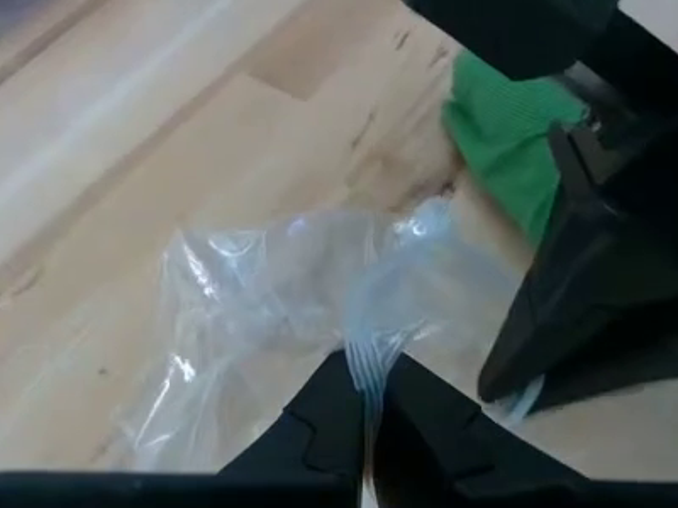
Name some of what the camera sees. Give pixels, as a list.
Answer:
- clear bag (368, 366)

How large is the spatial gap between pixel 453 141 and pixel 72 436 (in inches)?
7.83

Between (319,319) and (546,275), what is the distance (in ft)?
0.298

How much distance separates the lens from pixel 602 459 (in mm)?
186

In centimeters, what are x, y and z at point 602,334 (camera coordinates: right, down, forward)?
(7.3, 2.2, 15.7)

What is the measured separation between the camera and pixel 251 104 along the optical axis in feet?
0.901

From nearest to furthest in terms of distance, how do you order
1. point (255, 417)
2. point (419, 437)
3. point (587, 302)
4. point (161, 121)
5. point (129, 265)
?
1. point (419, 437)
2. point (587, 302)
3. point (255, 417)
4. point (129, 265)
5. point (161, 121)

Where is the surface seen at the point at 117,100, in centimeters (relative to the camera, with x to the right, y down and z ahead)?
(-11.8, -8.2, 28.6)

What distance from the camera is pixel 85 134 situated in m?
0.274

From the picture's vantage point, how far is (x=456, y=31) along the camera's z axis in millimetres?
110

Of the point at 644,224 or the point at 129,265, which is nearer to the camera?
the point at 644,224

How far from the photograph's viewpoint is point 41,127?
0.280 meters

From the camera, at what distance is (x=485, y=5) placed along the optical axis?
10.8 centimetres

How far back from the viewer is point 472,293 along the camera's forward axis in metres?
0.215

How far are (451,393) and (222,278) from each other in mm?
161

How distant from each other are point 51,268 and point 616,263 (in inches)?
8.56

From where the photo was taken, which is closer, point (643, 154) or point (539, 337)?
point (643, 154)

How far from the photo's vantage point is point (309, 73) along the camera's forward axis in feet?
0.925
